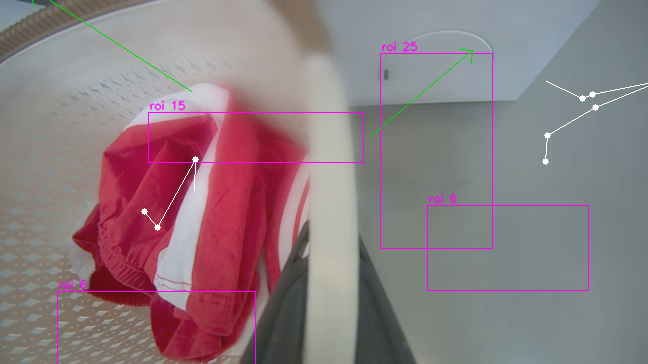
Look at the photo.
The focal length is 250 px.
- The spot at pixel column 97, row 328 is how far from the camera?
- 197 millimeters
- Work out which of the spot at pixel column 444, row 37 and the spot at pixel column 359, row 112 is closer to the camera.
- The spot at pixel column 444, row 37
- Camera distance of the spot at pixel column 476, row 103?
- 230 millimeters
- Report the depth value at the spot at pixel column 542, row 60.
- 224 millimeters
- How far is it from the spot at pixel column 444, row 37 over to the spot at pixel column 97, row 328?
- 386 millimeters
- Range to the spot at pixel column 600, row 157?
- 201 millimeters
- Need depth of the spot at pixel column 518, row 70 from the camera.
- 225 millimeters
